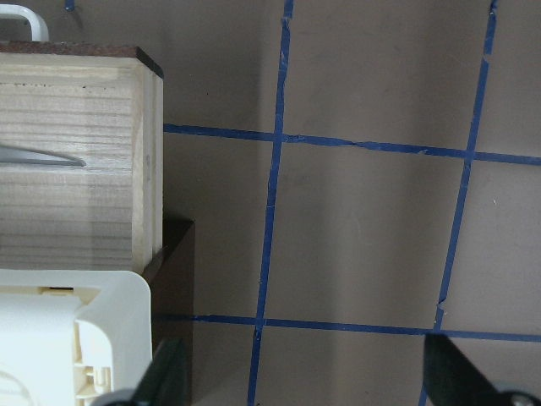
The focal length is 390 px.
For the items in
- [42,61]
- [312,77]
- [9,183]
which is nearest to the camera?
[42,61]

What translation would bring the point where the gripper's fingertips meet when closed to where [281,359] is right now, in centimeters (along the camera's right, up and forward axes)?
(0.1, -15.2, 36.8)

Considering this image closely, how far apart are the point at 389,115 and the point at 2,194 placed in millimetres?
413

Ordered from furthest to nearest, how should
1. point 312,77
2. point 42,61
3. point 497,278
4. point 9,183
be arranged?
point 497,278
point 312,77
point 9,183
point 42,61

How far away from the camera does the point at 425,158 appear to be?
19.04 inches

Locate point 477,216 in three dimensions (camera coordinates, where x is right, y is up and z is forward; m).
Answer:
(0.261, -0.018, 0.501)

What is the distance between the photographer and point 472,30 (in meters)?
0.46

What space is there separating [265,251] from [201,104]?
7.70 inches

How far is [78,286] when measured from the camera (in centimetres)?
24.4

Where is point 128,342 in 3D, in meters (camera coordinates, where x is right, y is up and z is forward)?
(-0.083, -0.081, 0.226)

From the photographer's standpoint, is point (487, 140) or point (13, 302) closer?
point (13, 302)

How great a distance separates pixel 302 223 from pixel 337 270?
3.07 inches

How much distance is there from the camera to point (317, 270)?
0.51 meters

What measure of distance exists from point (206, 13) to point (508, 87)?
367 millimetres

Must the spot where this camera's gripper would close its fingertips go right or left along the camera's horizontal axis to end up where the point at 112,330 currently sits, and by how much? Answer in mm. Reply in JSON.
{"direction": "left", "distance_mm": 97}

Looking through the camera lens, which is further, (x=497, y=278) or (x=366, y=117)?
(x=497, y=278)

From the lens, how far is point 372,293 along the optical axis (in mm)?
515

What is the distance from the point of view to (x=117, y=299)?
23.2cm

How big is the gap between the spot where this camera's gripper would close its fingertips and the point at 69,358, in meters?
0.13

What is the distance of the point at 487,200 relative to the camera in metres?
0.50

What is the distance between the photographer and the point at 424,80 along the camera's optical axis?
0.47m

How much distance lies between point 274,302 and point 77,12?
413mm

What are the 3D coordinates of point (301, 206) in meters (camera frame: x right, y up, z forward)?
(0.036, -0.005, 0.489)

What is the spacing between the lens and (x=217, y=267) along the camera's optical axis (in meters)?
0.50

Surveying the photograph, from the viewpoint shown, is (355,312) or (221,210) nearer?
(221,210)

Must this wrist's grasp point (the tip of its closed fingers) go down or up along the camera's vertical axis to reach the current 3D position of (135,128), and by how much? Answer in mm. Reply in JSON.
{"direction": "up", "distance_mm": 122}

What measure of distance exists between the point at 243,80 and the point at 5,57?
0.769 feet
